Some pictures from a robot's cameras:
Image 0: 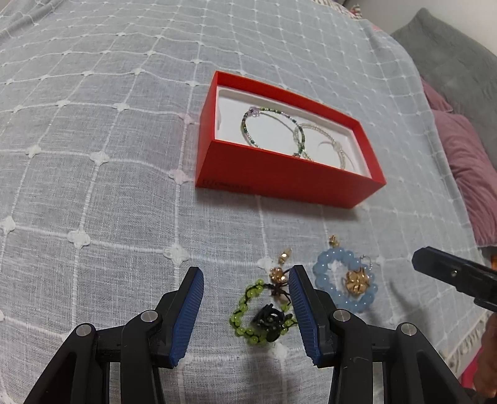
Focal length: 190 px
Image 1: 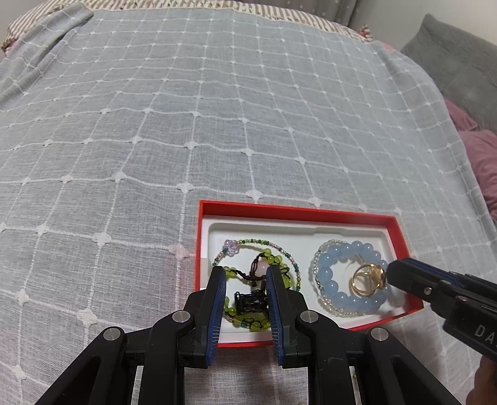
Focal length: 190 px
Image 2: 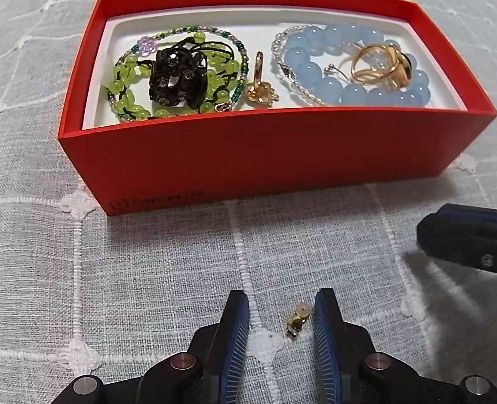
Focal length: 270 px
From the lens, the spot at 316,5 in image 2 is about 151mm away.
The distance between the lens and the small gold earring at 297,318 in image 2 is 121mm.
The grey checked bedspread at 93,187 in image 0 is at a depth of 147mm.
